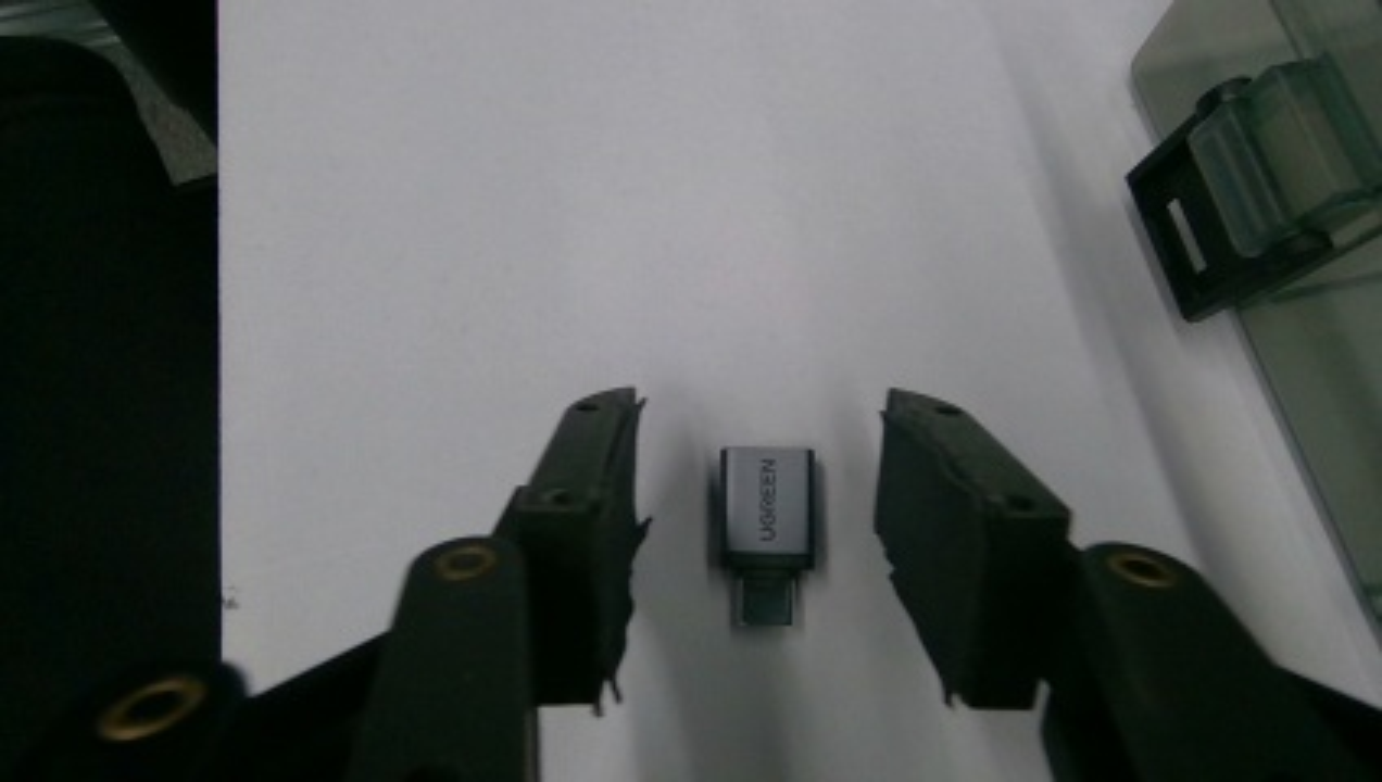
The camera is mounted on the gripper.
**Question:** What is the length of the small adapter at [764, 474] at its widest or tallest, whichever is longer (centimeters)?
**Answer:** 2.6

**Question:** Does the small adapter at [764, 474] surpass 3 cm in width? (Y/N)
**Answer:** N

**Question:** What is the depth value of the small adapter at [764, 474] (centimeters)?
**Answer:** 10.8

